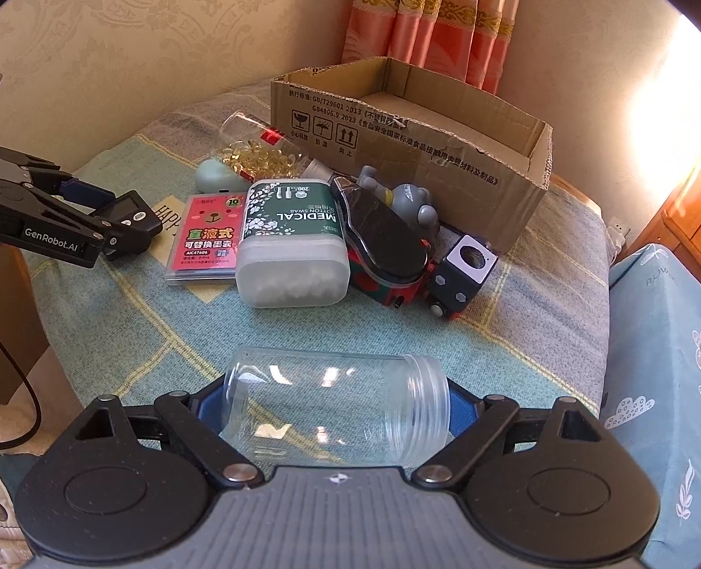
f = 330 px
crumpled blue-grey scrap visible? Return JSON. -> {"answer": false}
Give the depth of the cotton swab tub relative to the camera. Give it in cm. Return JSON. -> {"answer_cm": 17.6}
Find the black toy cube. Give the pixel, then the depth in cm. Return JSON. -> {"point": [464, 271], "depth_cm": 17.6}
